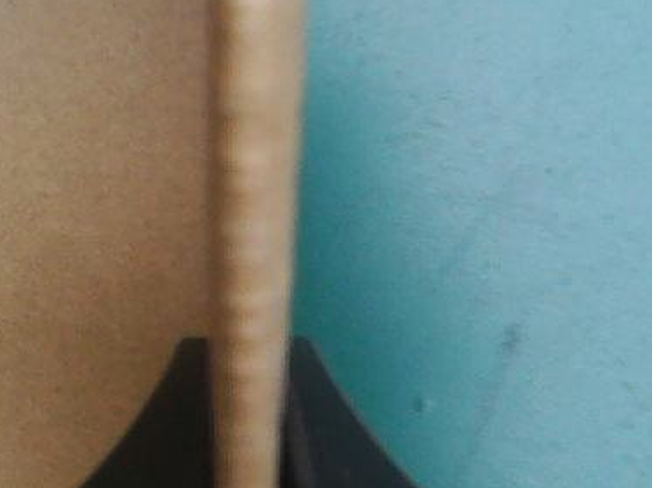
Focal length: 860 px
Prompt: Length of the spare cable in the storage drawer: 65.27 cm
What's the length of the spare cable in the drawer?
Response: The spare cable is 65.27 cm long.

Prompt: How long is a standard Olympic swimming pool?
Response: 50 metres

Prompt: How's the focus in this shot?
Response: It's soft, with the tan strip down the middle clearly blurred.

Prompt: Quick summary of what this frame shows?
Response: A blurry close-up of a tan, ridged edge running vertically between a speckled brown surface and a scuffed teal-blue one, with dark gripper fingers at the bottom.

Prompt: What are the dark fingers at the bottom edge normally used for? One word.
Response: Gripping

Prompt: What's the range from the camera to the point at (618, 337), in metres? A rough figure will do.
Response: 0.30

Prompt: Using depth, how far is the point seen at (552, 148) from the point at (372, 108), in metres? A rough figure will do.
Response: 0.06

